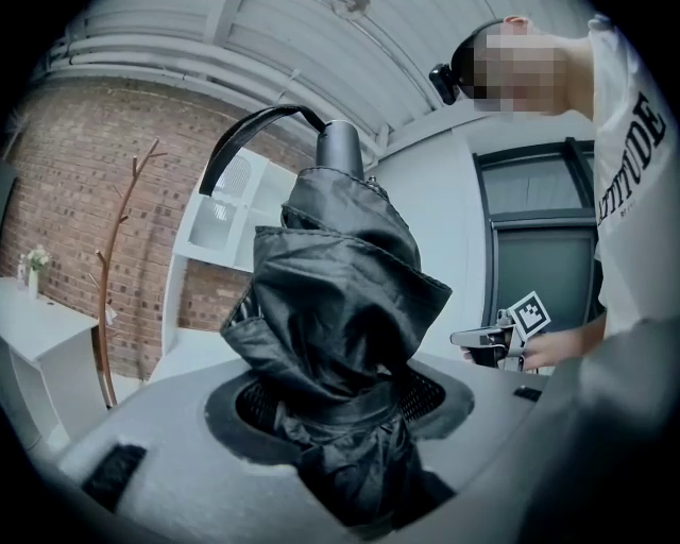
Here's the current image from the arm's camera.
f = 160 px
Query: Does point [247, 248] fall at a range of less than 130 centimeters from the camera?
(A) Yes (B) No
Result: A
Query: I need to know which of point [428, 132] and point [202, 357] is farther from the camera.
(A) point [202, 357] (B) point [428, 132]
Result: B
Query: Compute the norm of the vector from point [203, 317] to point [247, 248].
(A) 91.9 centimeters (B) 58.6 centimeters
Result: B
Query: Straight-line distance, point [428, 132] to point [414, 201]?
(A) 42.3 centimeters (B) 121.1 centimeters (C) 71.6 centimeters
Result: C
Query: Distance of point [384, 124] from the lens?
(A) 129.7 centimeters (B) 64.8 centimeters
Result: A
